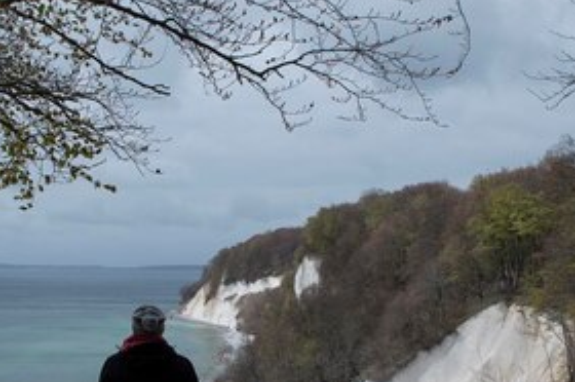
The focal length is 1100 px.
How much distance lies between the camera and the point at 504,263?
63082mm

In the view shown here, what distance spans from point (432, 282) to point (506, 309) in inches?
513

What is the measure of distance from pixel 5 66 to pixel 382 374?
175ft

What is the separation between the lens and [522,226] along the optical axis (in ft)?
198

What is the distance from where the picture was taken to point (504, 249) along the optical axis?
6259cm

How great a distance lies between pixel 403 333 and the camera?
219ft

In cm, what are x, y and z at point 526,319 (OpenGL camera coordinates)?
(1127, -608, -5267)

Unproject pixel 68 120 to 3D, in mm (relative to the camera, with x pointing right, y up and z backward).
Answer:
(-1548, 502, -7699)

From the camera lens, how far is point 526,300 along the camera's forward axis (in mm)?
53512

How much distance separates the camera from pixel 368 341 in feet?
230

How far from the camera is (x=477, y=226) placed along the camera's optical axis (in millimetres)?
66509

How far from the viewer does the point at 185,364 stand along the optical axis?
22.7 feet

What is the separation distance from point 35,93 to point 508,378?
4657 centimetres

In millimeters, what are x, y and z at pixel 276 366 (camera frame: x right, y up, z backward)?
(-742, -11329, -70696)

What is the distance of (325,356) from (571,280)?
30.7m

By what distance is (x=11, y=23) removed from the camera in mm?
7520
